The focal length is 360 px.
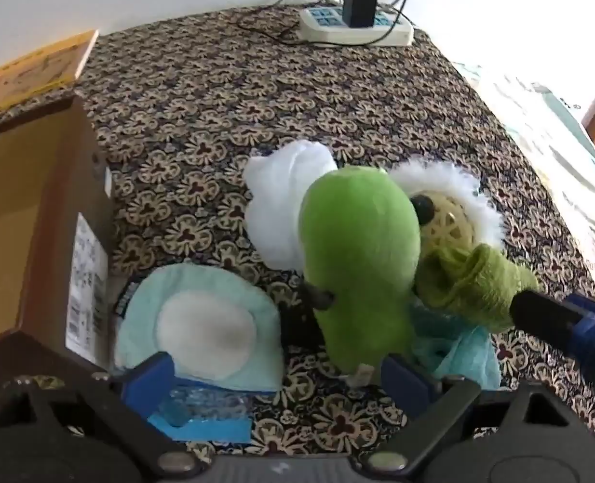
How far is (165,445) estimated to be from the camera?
6.1cm

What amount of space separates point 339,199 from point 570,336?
136mm

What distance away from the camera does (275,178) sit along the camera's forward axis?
25.3cm

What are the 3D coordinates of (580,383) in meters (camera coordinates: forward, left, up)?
(0.232, -0.261, -0.121)

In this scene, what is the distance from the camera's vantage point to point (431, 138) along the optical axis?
1.239 ft

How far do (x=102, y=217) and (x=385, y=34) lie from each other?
457mm

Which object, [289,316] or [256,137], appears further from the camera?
[256,137]

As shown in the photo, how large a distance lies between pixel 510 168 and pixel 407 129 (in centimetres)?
13.1

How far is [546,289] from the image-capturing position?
0.28m

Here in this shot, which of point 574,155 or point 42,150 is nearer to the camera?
point 42,150

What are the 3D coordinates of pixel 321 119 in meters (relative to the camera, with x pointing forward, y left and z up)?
(0.385, -0.028, 0.137)

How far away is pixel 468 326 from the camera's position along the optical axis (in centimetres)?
19.8

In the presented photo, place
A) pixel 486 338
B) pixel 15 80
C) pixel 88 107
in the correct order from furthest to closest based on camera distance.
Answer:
1. pixel 15 80
2. pixel 88 107
3. pixel 486 338

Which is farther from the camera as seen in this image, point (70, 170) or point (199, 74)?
point (199, 74)

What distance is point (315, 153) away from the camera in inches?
10.09

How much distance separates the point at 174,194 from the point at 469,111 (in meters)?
0.38

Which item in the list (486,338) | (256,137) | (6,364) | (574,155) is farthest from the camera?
(574,155)

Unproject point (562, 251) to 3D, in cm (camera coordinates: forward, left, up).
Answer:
(30.7, -28.3, -0.4)

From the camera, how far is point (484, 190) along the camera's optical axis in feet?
1.11

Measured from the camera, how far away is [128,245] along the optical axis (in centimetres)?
28.8

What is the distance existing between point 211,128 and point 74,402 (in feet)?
1.10

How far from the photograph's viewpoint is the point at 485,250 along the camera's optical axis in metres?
0.18

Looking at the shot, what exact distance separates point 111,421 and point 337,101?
0.40m
